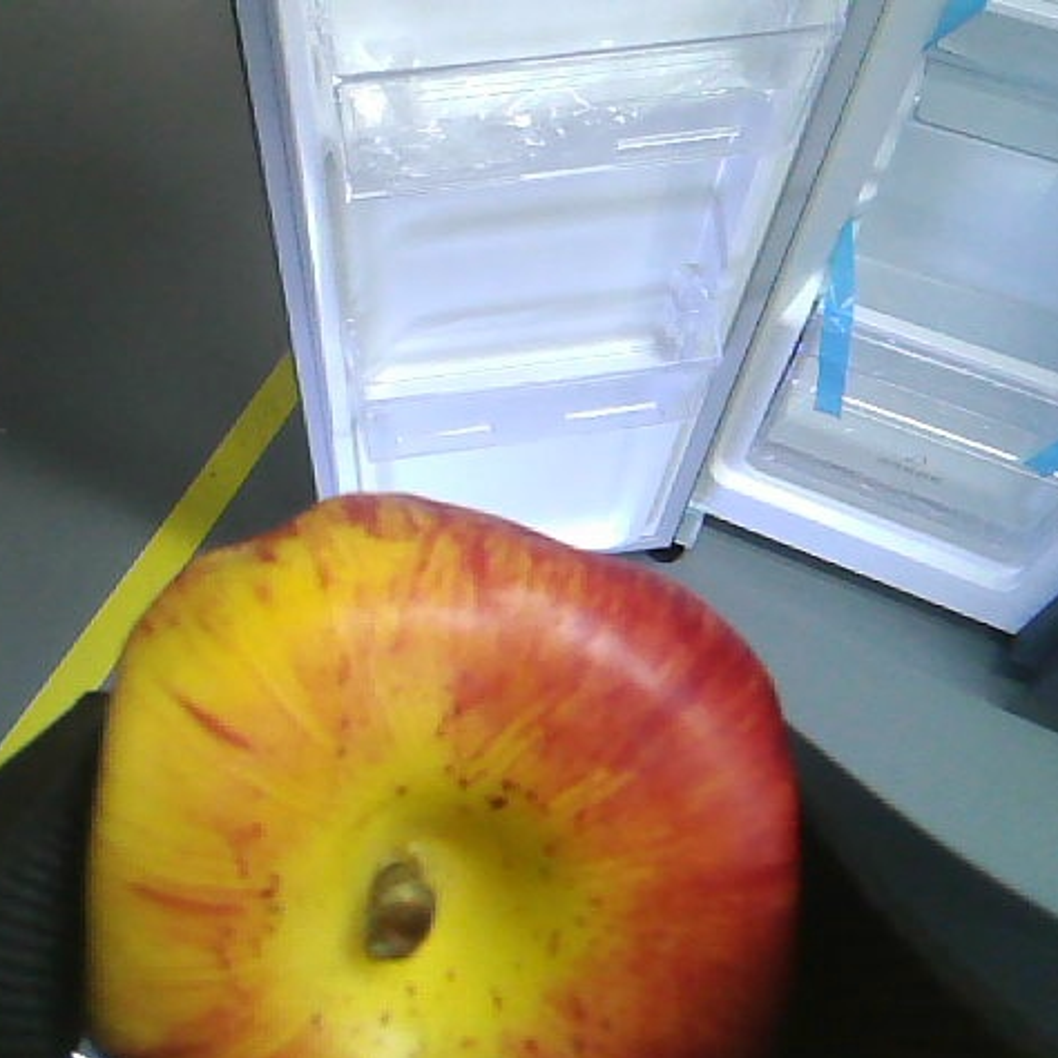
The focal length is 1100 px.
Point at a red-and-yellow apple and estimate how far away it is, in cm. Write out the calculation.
Position in the image: (445, 784)
Edges: (101, 783), (793, 783)
Apparent span = 793 - 101 = 692 px
Actual span ≈ 6.0 cm
Distance from the camera = focal length × actual span / apparent span = 1100 × 6.0 / 692 = 9.5 cm
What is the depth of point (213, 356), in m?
1.471
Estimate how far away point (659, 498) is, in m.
1.150
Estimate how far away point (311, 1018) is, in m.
0.092
